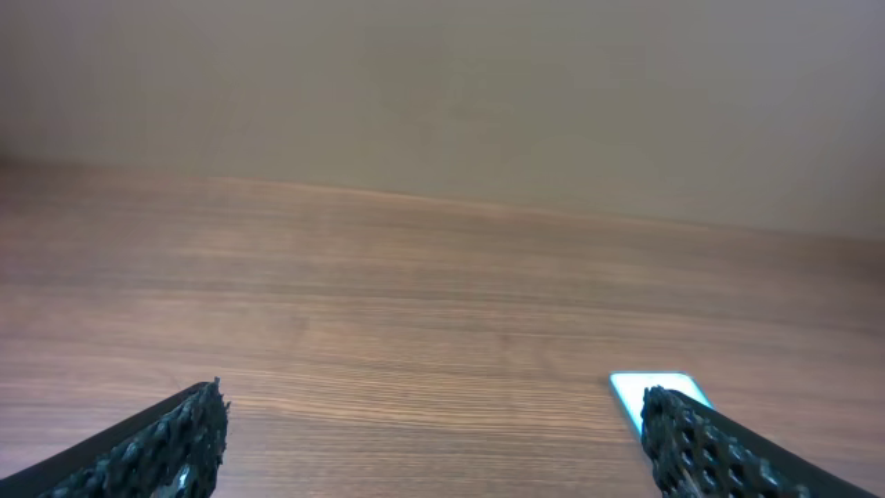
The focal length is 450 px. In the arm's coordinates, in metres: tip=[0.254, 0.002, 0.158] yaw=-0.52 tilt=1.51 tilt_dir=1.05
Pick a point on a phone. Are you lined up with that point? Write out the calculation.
Phone: at (631, 382)
Where the gripper would land if lowered straight down: below the picture
Offset right in the picture ≈ 0.166 m
Offset up in the picture ≈ 0.187 m
Picture right, in the arm's axes = (cos(yaw), sin(yaw)) = (cos(-0.52), sin(-0.52)) = (0.868, -0.497)
Picture up, in the arm's axes = (-sin(yaw), cos(yaw)) = (0.497, 0.868)
Move = offset right * picture right + offset up * picture up = 0.166 * (0.868, -0.497) + 0.187 * (0.497, 0.868) = (0.237, 0.080) m
Goal = tip + move = (0.254, 0.002) + (0.237, 0.080) = (0.491, 0.082) m
Length of the move = sqrt(0.237^2 + 0.080^2) = 0.250 m
Lined up (within 0.02 m)? 0.250 >= 0.02, so no
